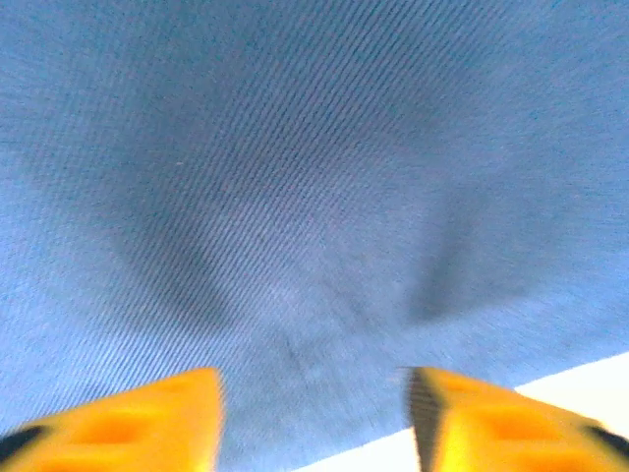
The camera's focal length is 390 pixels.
### The surface at [363, 29] and the surface at [469, 373]: which one is nearer to the camera?
the surface at [363, 29]

### please estimate depth for the surface at [385, 76]
Spell it out.
eight centimetres

### Please determine how far apart the surface at [31, 171] and the surface at [385, 76] are. Spell it out.
seven centimetres

### Quick check: how far is the surface at [408, 235] from the surface at [469, 373]? Spell it out.
six centimetres

### Where along the depth axis is the surface at [408, 235], counting from the camera? Spell it out.
nine centimetres

### How far is the surface at [31, 171] from me, looking through this camera? Spell it out.
eight centimetres

### How far off is the surface at [548, 206] from whoever took this picture? Spell it out.
nine centimetres

### What depth would a depth sensor at the camera report for the surface at [301, 88]? Spell it out.
seven centimetres

